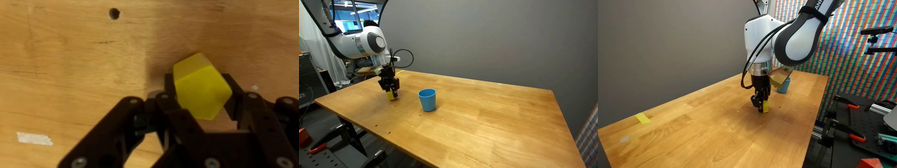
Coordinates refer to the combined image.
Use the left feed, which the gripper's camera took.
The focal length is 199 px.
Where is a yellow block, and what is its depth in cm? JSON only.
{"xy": [203, 92], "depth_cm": 13.9}
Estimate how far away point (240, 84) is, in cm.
17.3
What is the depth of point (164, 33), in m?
0.17
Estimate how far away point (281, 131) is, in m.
0.09
